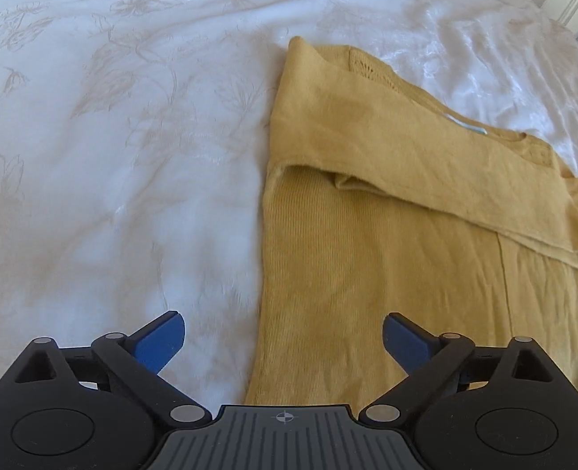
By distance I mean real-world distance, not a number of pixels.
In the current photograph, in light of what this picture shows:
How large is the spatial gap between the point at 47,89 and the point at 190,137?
14.7cm

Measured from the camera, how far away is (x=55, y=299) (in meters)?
0.153

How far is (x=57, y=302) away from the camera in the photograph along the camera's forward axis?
0.153m

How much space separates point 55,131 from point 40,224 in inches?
3.09

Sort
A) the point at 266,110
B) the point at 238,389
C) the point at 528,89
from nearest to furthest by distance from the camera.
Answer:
1. the point at 238,389
2. the point at 266,110
3. the point at 528,89

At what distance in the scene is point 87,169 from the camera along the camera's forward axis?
7.52 inches

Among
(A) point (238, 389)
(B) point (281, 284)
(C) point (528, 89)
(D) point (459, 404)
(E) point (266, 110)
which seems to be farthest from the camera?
(C) point (528, 89)

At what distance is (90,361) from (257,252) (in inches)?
5.09

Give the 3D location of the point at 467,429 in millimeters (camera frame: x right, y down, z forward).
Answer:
(36, 39, 51)

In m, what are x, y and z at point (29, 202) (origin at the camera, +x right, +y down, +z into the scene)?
(-0.173, -0.023, 0.170)

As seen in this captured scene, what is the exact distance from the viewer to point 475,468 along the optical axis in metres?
0.040

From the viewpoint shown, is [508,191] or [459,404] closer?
[459,404]

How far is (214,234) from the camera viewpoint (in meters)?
0.197

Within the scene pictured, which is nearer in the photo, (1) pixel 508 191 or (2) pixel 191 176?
(2) pixel 191 176

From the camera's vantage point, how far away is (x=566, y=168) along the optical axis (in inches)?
12.97

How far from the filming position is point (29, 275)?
0.153 metres

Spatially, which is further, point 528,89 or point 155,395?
point 528,89

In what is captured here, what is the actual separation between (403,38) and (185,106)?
0.310 m

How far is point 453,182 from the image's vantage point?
0.256m

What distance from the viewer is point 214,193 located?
0.209 meters

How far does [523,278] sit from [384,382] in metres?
0.167

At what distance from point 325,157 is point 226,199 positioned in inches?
2.94

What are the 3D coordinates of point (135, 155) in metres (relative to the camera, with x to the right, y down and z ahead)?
(-0.104, -0.054, 0.205)
